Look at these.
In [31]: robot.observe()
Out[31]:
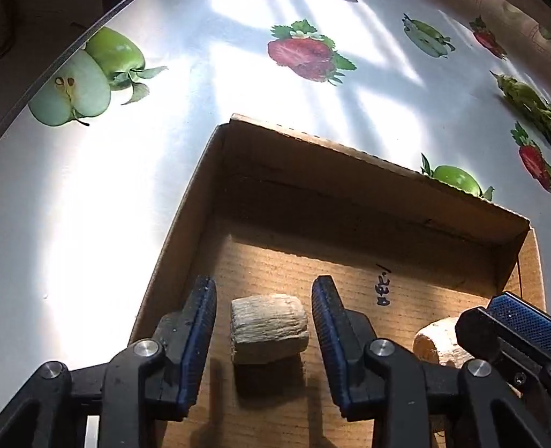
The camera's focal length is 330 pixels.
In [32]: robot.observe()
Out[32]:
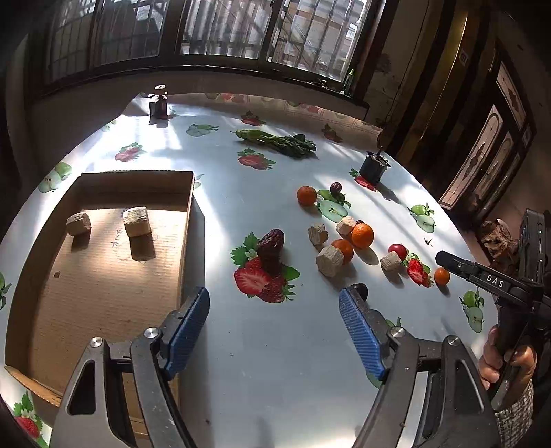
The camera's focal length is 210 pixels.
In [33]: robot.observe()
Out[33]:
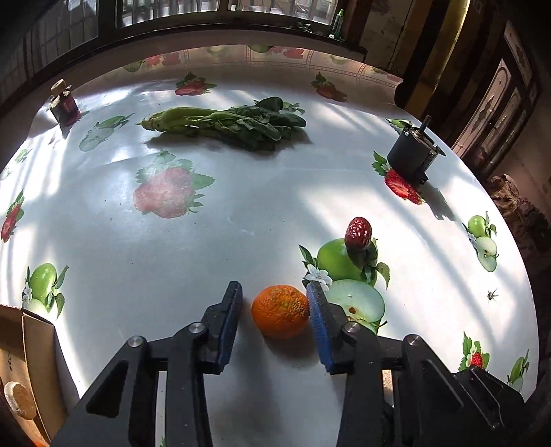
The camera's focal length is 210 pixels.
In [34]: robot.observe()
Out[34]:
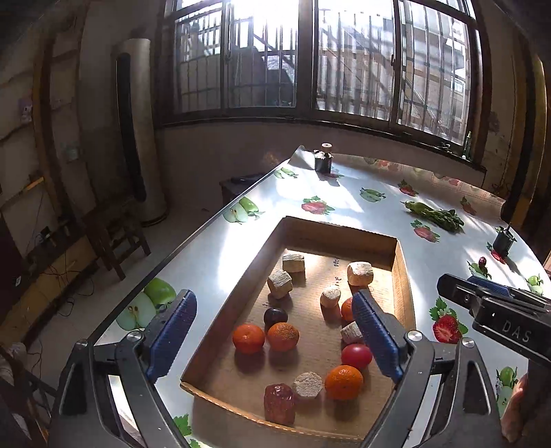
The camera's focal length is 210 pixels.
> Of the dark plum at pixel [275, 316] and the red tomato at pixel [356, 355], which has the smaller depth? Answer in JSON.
{"result": "red tomato"}
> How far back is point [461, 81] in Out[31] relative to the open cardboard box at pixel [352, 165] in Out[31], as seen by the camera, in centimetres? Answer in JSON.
{"result_cm": 13.0}
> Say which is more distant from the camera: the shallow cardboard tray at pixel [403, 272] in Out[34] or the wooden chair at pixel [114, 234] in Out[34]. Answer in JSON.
{"result": "wooden chair"}
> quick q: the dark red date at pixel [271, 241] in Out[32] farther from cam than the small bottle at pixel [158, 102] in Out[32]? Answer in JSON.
{"result": false}
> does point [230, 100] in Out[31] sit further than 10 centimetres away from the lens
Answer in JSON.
{"result": true}
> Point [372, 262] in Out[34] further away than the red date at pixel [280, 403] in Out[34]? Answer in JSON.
{"result": true}
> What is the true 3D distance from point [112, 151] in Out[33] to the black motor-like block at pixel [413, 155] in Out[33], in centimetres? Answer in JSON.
{"result_cm": 36.6}
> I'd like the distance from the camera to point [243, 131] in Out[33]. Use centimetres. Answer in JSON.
{"result_cm": 19.7}
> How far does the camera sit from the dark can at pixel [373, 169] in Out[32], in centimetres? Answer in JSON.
{"result_cm": 45.3}
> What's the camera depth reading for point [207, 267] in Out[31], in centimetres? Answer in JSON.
{"result_cm": 15.4}
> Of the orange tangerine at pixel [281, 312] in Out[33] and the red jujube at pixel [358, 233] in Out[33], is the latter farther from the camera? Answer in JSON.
{"result": true}
